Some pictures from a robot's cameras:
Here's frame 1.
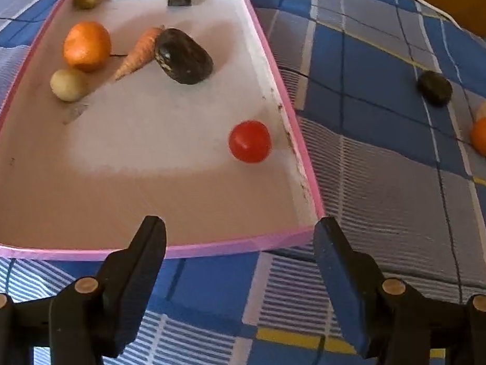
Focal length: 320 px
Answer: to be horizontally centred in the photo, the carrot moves right.
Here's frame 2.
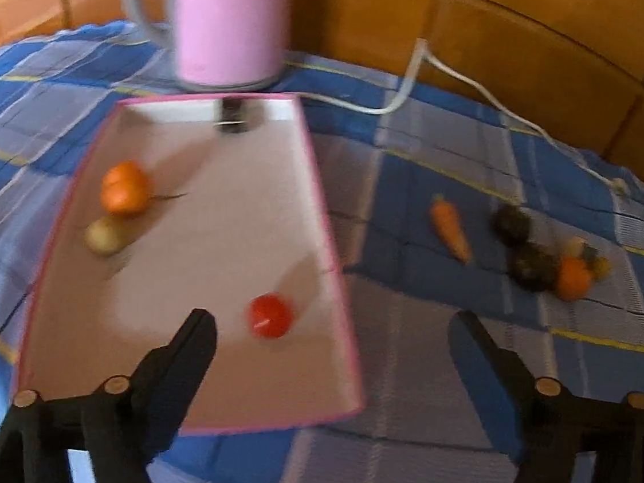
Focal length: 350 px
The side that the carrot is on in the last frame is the right.
